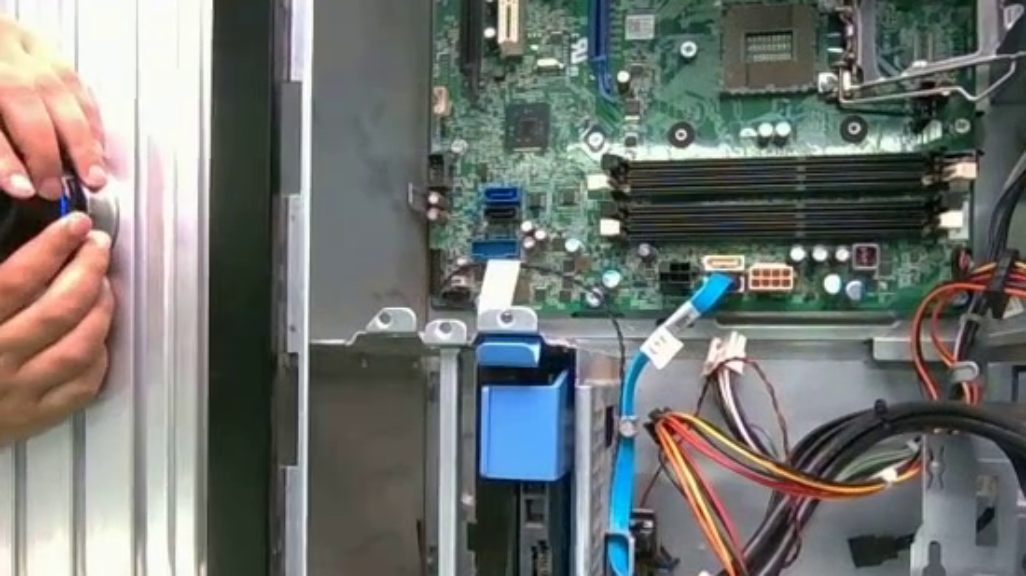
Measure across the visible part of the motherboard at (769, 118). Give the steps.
Actual size ≈ 24.3 cm
Opposite edges: (433, 118), (976, 118)
Apparent size = 976 - 433 = 543 px
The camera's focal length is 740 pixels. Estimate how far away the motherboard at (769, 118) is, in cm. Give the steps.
Distance = focal length * actual size / apparent size = 740 * 24.3 / 543 = 33.1 cm
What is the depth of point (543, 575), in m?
0.210
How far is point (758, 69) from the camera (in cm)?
32.8
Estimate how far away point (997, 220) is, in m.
0.303
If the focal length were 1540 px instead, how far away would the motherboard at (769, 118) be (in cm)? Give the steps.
Distance = focal length * actual size / apparent size = 1540 * 24.3 / 543 = 68.9 cm
